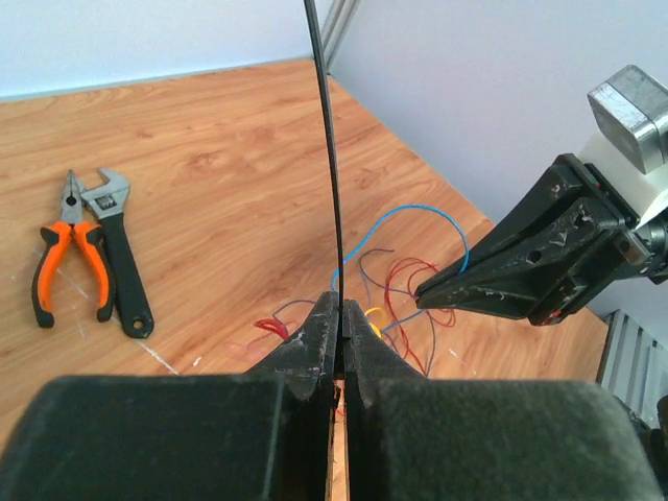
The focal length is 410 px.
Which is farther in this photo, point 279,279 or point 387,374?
point 279,279

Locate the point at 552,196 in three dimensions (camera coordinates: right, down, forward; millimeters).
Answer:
(128, -35, 245)

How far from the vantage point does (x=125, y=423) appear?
0.03 metres

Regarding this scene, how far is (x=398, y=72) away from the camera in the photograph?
0.76 meters

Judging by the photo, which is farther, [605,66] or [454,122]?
[454,122]

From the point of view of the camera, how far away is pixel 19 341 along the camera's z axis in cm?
30.5

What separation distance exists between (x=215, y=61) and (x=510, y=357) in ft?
2.01

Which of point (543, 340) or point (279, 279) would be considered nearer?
point (279, 279)

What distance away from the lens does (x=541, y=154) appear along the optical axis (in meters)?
0.67

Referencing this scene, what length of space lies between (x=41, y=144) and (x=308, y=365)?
1.538 feet

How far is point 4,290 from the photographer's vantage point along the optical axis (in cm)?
32.2

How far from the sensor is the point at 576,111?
2.032 feet

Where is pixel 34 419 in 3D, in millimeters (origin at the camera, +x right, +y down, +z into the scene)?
(-25, 13, 33)

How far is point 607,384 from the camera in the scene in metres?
0.57

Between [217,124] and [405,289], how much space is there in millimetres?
333

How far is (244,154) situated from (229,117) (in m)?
0.08

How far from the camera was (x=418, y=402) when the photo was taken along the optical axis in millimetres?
33

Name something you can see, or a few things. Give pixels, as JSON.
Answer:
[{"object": "zip tie", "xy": [329, 157]}]
